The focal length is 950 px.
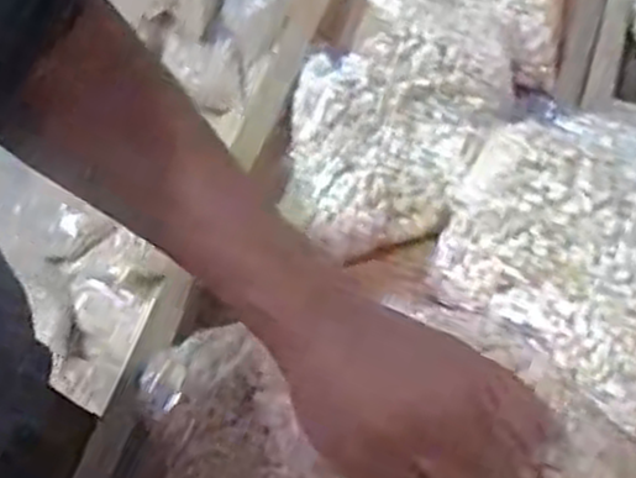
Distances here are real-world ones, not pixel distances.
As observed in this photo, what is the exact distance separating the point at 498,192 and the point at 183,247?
23.6 centimetres

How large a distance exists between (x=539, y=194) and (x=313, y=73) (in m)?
0.180

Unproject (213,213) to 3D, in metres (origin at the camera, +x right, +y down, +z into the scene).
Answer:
(-0.049, -0.012, 0.450)

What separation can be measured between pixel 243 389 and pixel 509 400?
148 millimetres

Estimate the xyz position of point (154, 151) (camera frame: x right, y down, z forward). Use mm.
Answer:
(-76, -41, 444)

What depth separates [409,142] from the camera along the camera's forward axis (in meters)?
0.645

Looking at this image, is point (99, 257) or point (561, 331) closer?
point (561, 331)

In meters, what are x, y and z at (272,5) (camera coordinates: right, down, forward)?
(-0.076, -0.392, 1.602)

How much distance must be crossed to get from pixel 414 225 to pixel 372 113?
0.084 meters

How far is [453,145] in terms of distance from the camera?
638 millimetres

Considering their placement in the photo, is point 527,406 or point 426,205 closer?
point 527,406

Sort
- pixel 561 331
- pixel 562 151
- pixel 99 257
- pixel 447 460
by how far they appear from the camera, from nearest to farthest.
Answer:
1. pixel 447 460
2. pixel 561 331
3. pixel 562 151
4. pixel 99 257

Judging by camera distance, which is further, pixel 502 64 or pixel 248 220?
pixel 502 64

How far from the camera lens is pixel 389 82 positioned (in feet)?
2.117

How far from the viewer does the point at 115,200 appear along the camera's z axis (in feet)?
1.468

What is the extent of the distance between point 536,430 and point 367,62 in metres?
0.292

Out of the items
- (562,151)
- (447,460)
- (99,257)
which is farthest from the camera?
(99,257)

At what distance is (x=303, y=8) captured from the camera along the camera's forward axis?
1.599 m

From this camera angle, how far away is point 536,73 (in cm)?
69.7

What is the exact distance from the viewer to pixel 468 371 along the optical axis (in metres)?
0.452

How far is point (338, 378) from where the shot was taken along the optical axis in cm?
43.7

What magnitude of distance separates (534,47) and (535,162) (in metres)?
0.136

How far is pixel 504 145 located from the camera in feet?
2.006
